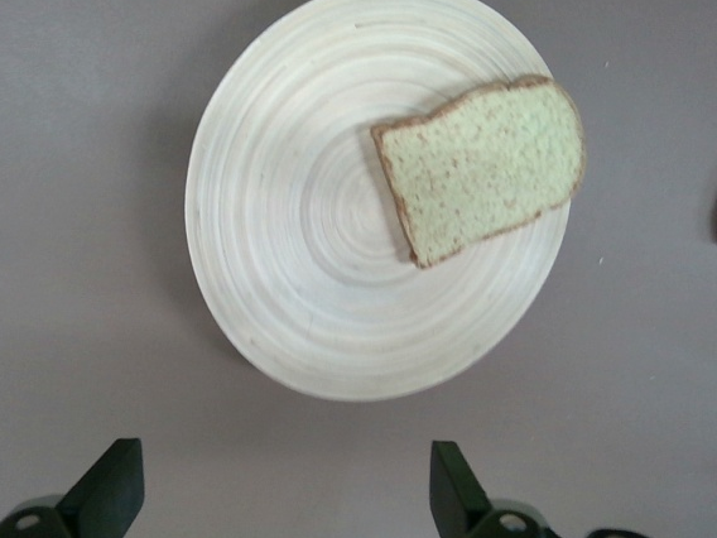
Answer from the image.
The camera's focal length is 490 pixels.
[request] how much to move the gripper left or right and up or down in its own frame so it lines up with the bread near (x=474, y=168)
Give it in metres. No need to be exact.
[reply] right: 0.13 metres; up: 0.13 metres
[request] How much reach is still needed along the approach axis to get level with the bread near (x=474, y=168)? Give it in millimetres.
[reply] 214 millimetres
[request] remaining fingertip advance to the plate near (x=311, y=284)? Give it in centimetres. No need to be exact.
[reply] 23 centimetres
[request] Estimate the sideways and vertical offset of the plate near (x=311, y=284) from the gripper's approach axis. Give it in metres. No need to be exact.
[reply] right: 0.01 metres; up: 0.04 metres
